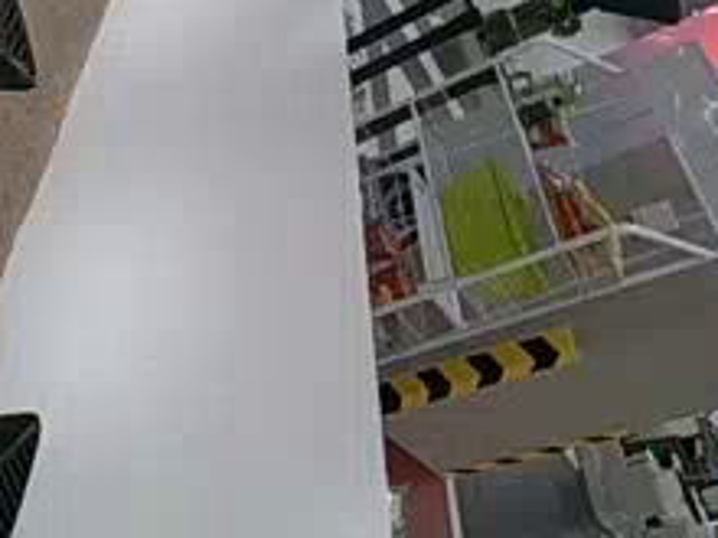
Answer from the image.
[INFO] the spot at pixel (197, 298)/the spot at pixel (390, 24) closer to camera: The spot at pixel (197, 298).
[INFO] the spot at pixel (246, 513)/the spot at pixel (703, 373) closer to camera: The spot at pixel (246, 513).
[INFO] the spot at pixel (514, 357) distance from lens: 240cm.
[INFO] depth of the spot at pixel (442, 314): 241cm.
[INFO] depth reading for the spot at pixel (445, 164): 221cm.
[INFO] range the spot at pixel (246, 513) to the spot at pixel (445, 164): 186cm.
